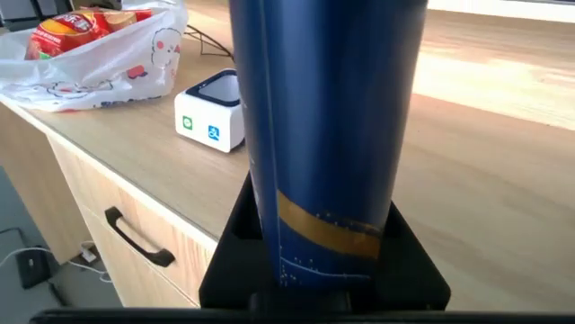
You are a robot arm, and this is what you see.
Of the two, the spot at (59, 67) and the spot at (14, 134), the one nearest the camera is the spot at (59, 67).
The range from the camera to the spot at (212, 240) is 22.7 cm.
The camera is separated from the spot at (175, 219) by 25.0 cm.
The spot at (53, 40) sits 44.3 cm from the camera.
